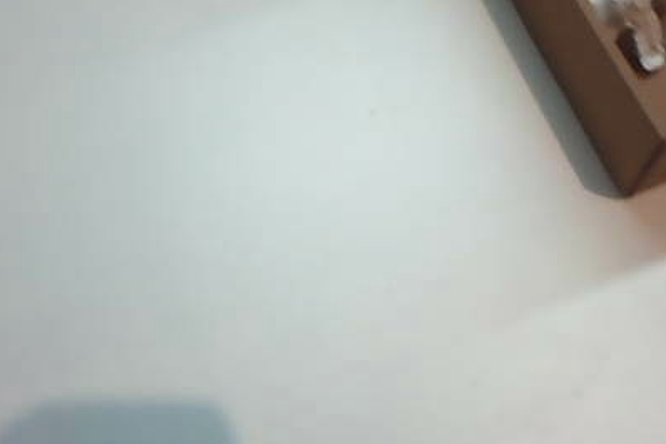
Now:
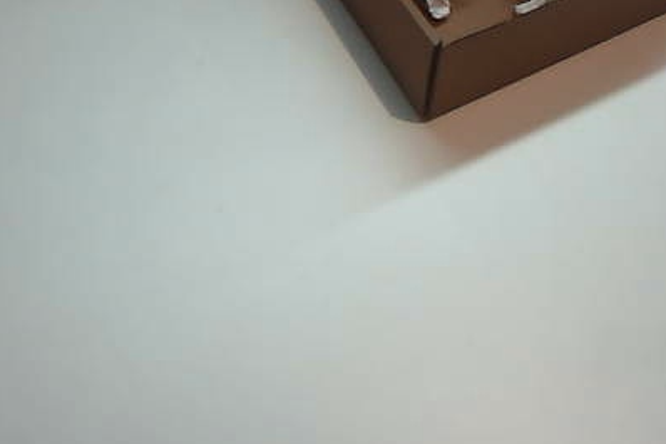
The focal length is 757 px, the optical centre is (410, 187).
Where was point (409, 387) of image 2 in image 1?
out of view
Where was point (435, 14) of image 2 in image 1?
[646, 64]
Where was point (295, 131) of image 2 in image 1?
[474, 201]
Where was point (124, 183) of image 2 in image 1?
[289, 250]
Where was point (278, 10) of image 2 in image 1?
[462, 50]
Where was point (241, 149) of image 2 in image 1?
[414, 219]
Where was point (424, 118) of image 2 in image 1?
[624, 193]
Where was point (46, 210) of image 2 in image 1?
[208, 275]
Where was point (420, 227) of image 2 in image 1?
[613, 332]
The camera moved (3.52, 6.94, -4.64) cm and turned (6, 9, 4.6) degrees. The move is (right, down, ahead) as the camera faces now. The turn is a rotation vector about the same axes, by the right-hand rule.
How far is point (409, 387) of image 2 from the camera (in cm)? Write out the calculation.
In image 1: out of view, so can't triangulate
Estimated depth ≈ 32.8 cm
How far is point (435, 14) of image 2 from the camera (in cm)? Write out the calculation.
In image 1: (646, 64)
Lens distortion: small
Without the rotation = (646, 64) rotated by (-6, -9, -4.6) degrees = (512, 134)
Disparity in y = 134 − 14 = 120 px
Pixels from centre = 134 − 187 = -53 px
Depth = (focal length × move down − pixels from centre × move ahead) ÷ disparity = (757 × 6.94 − (-53) × (-4.64)) ÷ 120 = (5253.58 − 245.92) ÷ 120 = 5007.66 ÷ 120 = 41.7 cm
